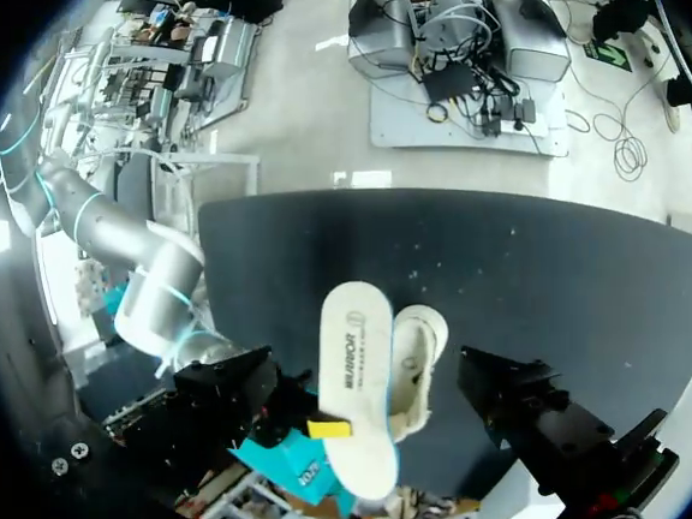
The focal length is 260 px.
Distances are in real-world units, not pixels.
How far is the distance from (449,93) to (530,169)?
41.9 cm

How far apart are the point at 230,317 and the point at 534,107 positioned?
1.147 m

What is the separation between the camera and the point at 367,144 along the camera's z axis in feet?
3.462

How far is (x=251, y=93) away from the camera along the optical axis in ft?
4.475

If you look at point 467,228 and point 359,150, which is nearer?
point 467,228

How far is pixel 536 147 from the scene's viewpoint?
25.42 inches

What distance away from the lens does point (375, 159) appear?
1049 mm

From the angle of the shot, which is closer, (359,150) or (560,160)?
(560,160)

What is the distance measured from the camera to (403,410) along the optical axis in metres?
0.333

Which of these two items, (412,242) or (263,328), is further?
(263,328)

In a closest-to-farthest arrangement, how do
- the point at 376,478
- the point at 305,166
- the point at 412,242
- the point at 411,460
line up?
the point at 376,478
the point at 412,242
the point at 411,460
the point at 305,166

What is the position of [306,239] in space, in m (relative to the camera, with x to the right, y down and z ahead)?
(-0.063, -0.032, 0.407)

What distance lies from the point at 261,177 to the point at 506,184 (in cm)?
131.4

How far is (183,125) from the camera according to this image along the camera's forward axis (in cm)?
187.9

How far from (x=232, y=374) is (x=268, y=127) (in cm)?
158.0

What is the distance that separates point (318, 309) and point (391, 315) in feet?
0.849

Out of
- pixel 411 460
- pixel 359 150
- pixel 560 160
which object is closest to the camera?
pixel 411 460

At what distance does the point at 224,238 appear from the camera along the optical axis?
1.754 ft

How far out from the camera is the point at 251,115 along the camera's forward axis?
140.0cm

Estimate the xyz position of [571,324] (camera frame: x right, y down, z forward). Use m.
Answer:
(0.290, 0.085, 0.224)

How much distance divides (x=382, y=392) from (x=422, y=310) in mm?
157

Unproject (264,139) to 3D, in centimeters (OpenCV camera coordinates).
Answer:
(-50.4, -72.5, 137.4)

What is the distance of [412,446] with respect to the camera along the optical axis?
15.63 inches
